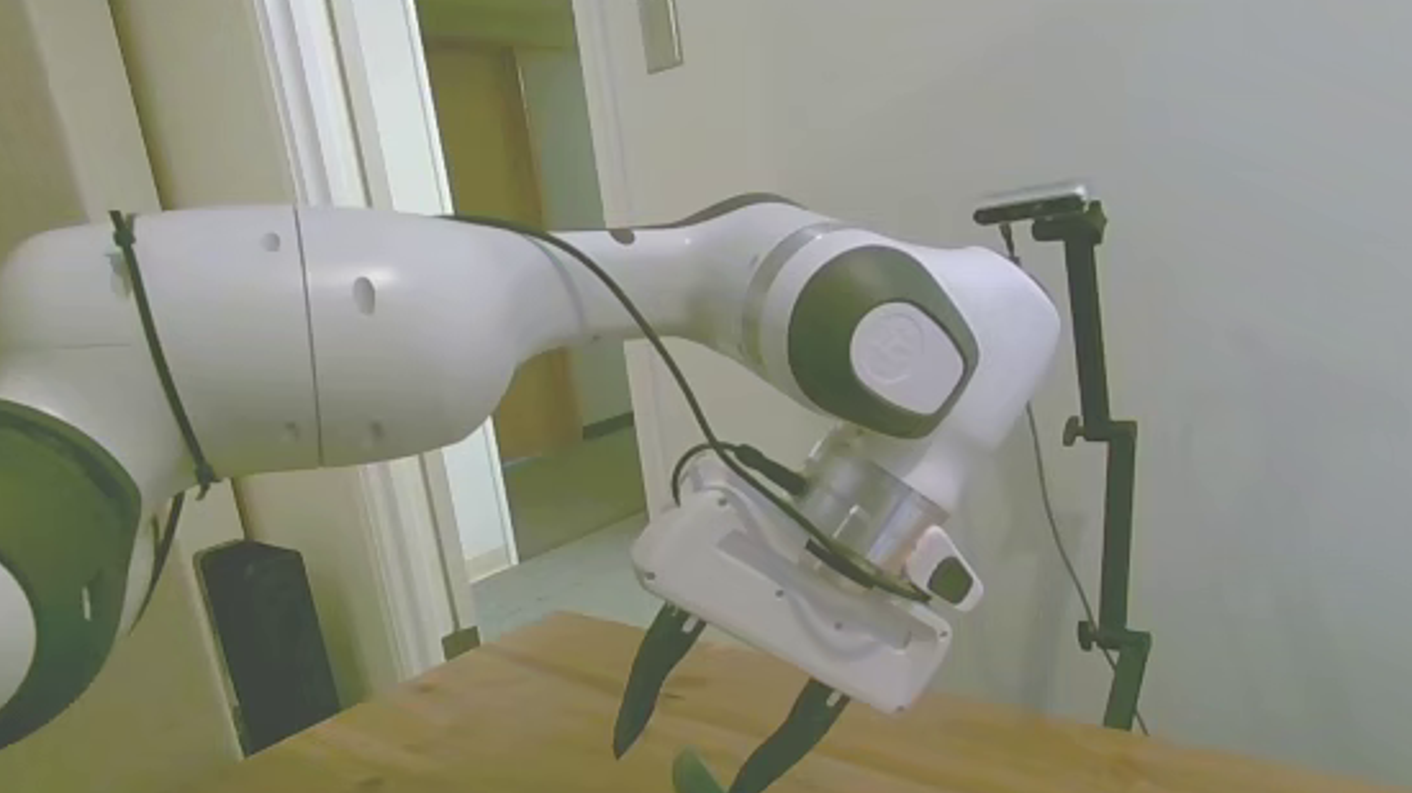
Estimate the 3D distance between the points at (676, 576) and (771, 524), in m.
0.059
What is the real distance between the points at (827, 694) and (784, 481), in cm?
13.8
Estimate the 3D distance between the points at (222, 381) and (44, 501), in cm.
7.4
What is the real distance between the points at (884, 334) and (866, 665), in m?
0.214
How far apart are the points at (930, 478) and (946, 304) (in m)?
0.098
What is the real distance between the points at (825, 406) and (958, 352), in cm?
7.1
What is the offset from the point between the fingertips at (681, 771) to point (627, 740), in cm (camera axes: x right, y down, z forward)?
-3.0, -2.5, -2.8
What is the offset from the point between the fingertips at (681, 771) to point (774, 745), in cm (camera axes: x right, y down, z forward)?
5.6, -1.5, 0.3
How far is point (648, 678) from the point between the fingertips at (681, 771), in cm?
7.2
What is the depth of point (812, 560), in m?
0.569
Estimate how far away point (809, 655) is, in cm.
58.7
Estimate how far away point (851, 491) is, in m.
0.544
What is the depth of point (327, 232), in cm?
38.8
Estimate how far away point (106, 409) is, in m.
0.359
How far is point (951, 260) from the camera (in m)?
0.517
